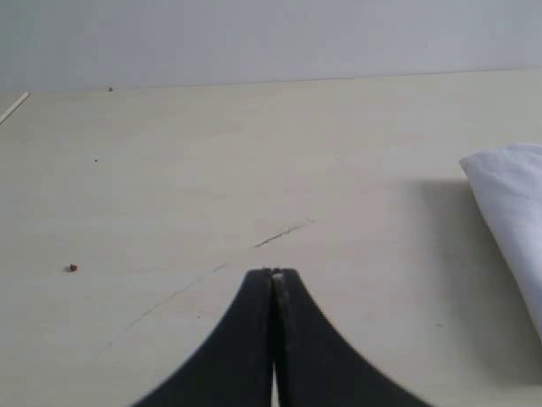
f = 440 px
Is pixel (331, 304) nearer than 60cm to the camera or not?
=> yes
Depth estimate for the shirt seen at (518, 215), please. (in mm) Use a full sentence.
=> The shirt seen at (518, 215) has a depth from the camera of 324mm.
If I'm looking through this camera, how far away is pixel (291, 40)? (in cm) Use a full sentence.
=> From where the picture was taken, pixel (291, 40) is about 62.3cm away.
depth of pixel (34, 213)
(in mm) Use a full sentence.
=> The depth of pixel (34, 213) is 430mm.
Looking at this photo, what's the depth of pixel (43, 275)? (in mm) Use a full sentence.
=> Pixel (43, 275) sits 364mm from the camera.
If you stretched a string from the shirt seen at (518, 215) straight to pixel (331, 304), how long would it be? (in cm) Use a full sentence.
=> distance from the shirt seen at (518, 215) to pixel (331, 304) is roughly 15.0cm
